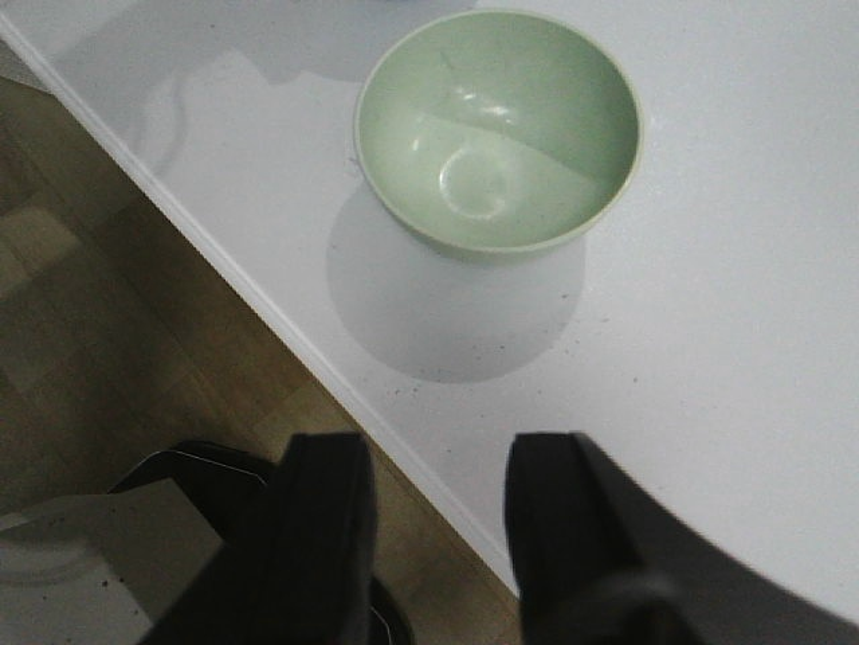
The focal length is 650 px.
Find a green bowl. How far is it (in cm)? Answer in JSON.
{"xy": [497, 120], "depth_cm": 35.8}
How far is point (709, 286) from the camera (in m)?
0.333
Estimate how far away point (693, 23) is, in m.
0.391
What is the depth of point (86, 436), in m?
1.144
